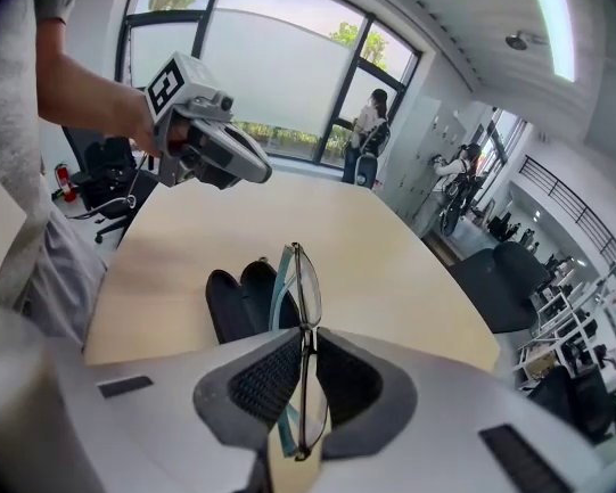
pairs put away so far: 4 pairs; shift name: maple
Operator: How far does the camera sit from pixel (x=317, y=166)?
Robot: ~92.4 inches
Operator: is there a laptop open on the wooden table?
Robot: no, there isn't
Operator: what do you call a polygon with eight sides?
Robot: a polygon with eight sides is called an octagon.
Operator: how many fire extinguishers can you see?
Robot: just one
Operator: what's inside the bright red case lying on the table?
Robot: the case on the table is actually black, not red, and it looks empty.
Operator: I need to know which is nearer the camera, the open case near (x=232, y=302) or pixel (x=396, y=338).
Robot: the open case near (x=232, y=302)
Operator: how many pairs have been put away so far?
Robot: 4 pairs have been put away so far.
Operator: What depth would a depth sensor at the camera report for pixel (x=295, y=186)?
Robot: ~27.2 inches
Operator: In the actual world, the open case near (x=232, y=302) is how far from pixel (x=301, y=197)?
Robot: ~18.6 inches
